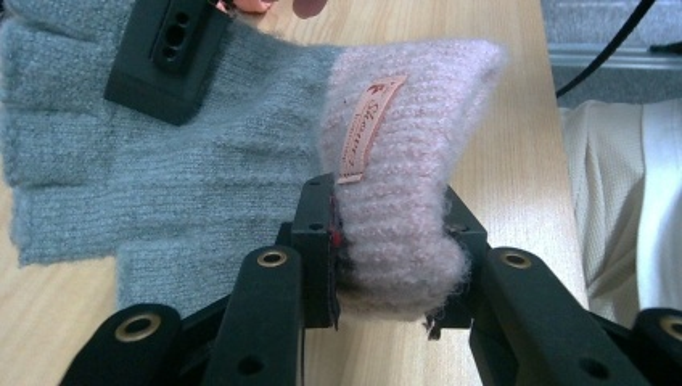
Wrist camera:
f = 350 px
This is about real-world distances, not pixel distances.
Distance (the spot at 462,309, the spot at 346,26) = 31 cm
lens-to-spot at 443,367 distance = 17 cm
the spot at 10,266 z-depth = 24 cm
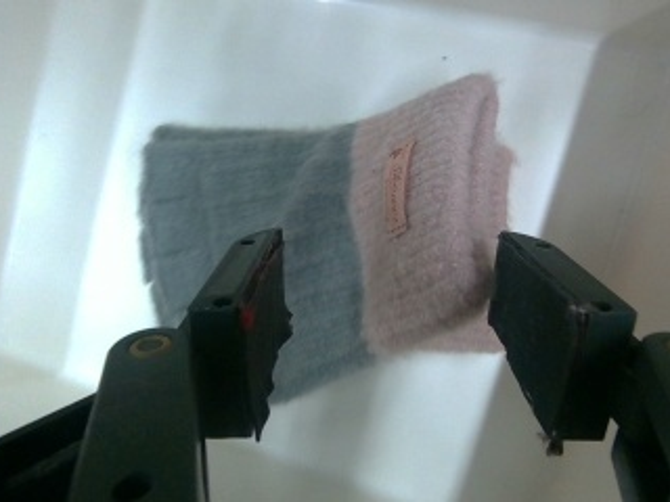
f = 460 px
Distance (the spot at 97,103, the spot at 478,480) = 24 cm
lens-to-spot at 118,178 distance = 22 cm
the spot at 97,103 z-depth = 22 cm
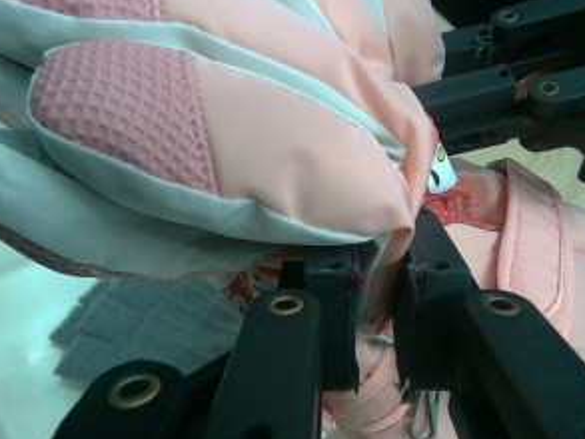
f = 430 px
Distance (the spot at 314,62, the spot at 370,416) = 8 cm
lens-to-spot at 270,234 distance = 8 cm
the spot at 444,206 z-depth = 13 cm
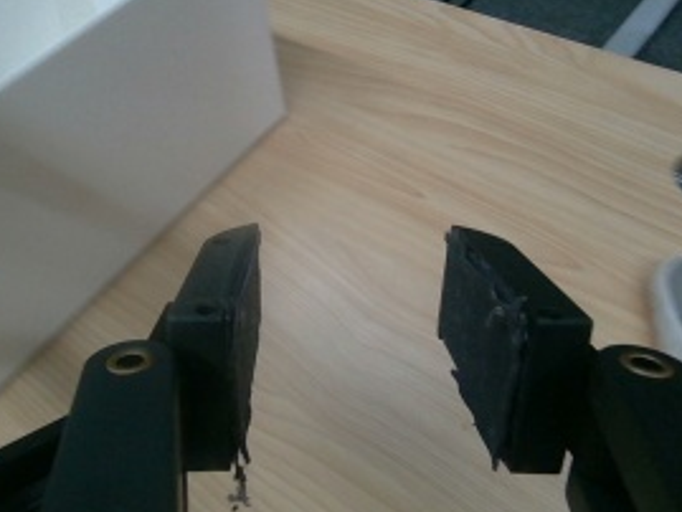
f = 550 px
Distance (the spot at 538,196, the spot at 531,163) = 3 cm
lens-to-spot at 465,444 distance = 27 cm
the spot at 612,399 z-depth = 7 cm
